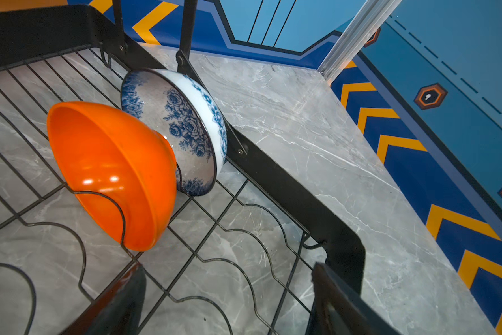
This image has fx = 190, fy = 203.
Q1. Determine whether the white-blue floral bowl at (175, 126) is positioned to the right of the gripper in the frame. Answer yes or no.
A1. No.

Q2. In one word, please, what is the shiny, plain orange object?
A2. Bowl

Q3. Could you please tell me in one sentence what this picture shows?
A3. Two bowls, one plain orange and one white with blue flowers, are standing tilted in a black wire rack on a grey marbled surface.

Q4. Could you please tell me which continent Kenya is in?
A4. Kenya is in Africa.

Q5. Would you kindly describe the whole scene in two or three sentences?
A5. A black wire rack sits on a grey, marble-patterned surface and holds an orange bowl next to a white bowl with a blue floral pattern. Behind it are blue panels decorated with yellow chevrons. Dark, blurry gripper fingers can be seen at the bottom edge.

